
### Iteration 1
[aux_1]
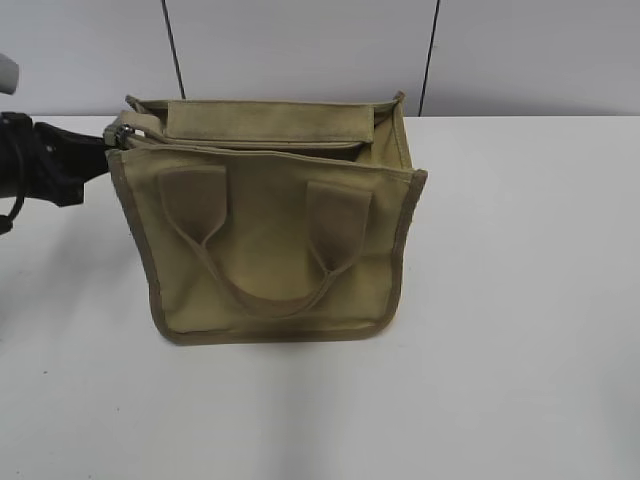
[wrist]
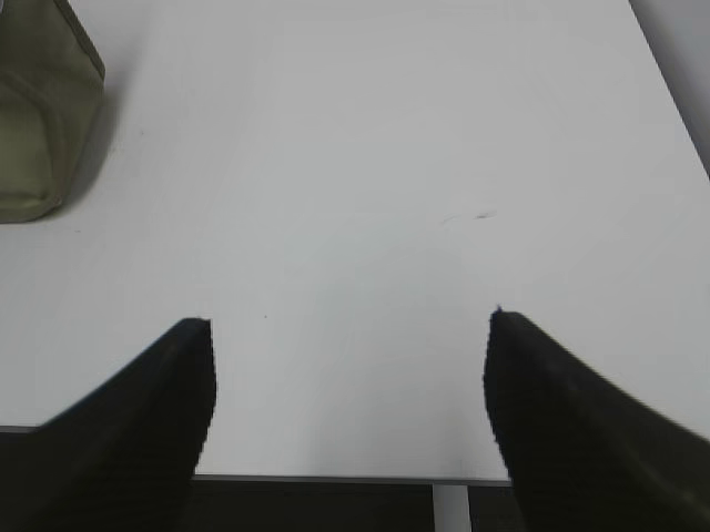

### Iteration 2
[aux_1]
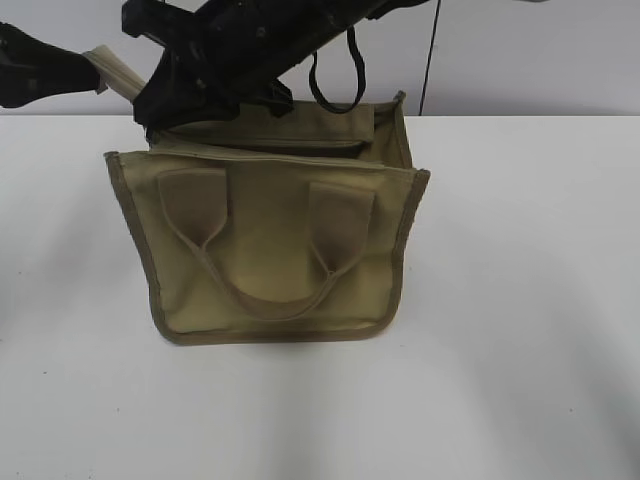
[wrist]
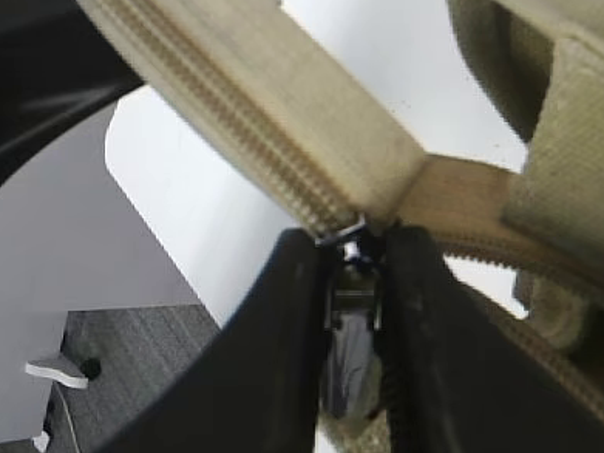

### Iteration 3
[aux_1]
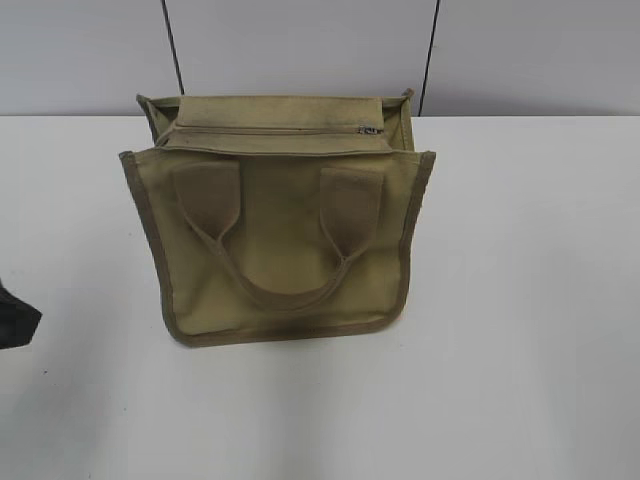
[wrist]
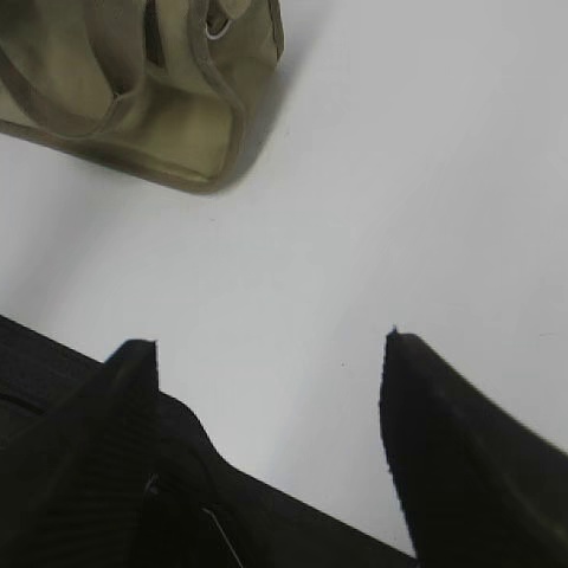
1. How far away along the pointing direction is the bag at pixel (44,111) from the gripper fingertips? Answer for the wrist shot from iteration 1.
26.8 centimeters
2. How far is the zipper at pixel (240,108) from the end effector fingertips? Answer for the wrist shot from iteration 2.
3.5 centimeters
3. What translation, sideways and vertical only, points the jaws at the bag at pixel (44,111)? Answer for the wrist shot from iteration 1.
left: 19.5 centimeters; up: 0.5 centimeters
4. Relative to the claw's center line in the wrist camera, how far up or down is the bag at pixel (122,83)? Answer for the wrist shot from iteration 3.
up: 1.9 centimeters
